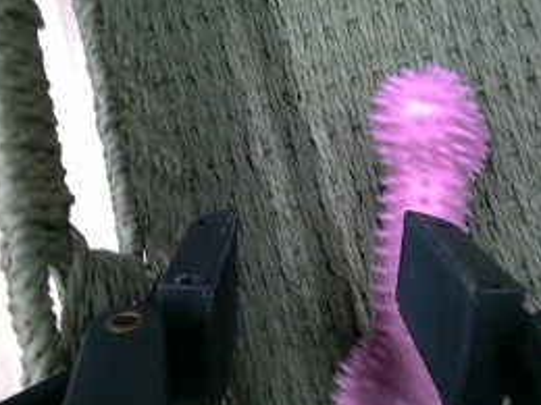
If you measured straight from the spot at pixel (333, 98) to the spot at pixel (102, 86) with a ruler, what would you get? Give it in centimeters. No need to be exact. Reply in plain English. Roughly 10 centimeters.
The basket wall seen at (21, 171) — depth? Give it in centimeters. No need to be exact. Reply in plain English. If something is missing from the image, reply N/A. I'd say 8 centimeters.
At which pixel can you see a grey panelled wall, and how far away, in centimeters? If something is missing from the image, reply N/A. N/A
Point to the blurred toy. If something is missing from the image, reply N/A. (427, 140)
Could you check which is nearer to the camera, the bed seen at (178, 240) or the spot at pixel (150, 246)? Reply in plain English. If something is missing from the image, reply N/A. N/A
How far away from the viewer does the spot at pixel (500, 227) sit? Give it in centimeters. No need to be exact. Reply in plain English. That's 18 centimeters.
